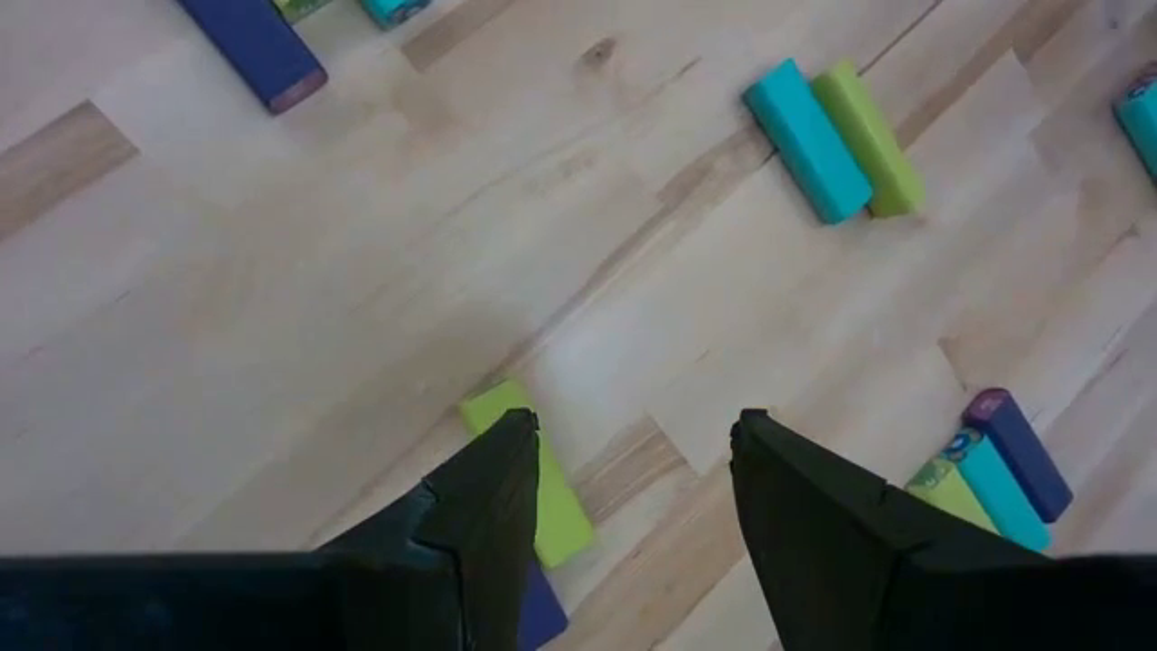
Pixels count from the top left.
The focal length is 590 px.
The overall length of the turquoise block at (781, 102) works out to 7 centimeters.
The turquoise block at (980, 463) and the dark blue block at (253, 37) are 37 centimeters apart.
